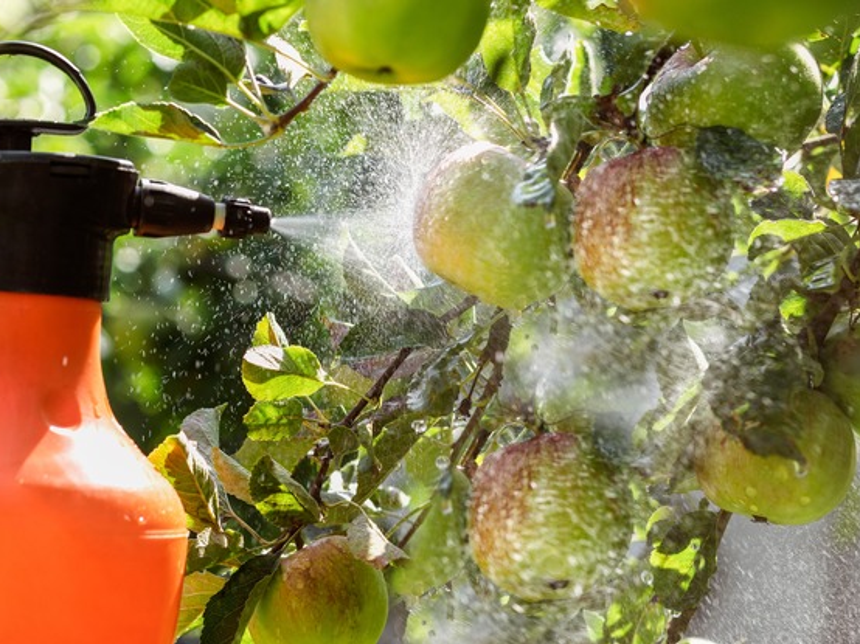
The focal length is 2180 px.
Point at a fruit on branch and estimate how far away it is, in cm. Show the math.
Location: (735, 95)
Endpoints: (641, 100), (820, 90)
Span in the image = sqrt((820 - 641)**2 + (100 - 90)**2) = 179 px
Actual span ~ 6.3 cm
Distance = focal length * actual span / span in the image = 2180 * 6.3 / 179 = 76.7 cm
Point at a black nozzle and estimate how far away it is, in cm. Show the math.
Location: (193, 213)
Endpoints: (132, 205), (269, 222)
Span in the image = sqrt((269 - 132)**2 + (222 - 205)**2) = 138 px
Actual span ~ 5.6 cm
Distance = focal length * actual span / span in the image = 2180 * 5.6 / 138 = 88.5 cm
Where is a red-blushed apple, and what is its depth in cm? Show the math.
Location: (491, 230)
Endpoints: (435, 168), (548, 295)
Span in the image = sqrt((548 - 435)**2 + (295 - 168)**2) = 170 px
Actual span ~ 6.3 cm
Distance = focal length * actual span / span in the image = 2180 * 6.3 / 170 = 80.8 cm
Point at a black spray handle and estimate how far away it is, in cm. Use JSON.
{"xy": [10, 214], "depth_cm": 84.2}
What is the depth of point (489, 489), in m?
0.820
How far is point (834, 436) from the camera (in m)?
0.803
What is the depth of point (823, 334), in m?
0.813
